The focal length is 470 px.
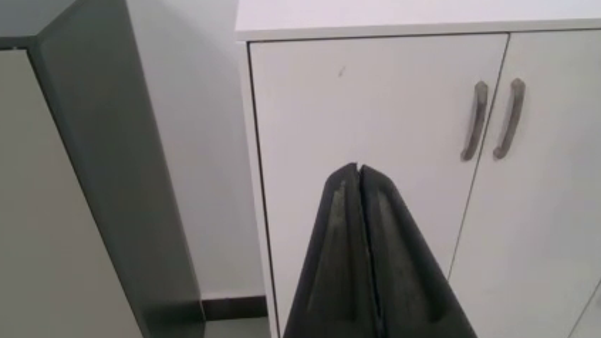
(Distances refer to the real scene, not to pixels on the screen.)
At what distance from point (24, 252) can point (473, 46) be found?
0.543 metres

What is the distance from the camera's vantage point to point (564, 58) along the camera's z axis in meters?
0.455

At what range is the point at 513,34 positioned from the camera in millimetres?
439

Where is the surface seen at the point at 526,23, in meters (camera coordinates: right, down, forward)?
(0.208, -0.134, 0.433)

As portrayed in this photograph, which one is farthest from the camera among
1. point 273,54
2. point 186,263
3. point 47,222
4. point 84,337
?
point 186,263

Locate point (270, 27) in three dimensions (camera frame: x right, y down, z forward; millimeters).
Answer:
(-26, -123, 422)

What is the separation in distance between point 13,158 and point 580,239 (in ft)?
2.232

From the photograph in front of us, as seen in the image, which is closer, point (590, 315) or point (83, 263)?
point (83, 263)

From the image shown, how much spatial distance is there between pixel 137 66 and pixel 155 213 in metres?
0.224

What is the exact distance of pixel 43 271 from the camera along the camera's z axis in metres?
0.581

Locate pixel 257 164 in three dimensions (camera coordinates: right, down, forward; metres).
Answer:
(-0.045, -0.005, 0.500)

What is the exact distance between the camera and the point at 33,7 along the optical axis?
1.593ft

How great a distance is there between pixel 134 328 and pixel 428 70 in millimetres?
522

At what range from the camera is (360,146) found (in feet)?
1.644

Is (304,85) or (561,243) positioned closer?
(304,85)

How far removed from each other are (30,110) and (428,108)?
1.247 feet

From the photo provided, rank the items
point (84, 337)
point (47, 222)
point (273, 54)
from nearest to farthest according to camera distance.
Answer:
point (273, 54)
point (47, 222)
point (84, 337)

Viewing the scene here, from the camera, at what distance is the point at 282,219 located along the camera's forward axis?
0.553m

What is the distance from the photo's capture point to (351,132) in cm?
48.9

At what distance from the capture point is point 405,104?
1.555 feet

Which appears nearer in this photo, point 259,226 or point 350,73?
point 350,73

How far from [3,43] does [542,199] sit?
0.583 metres

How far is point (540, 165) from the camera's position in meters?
0.532
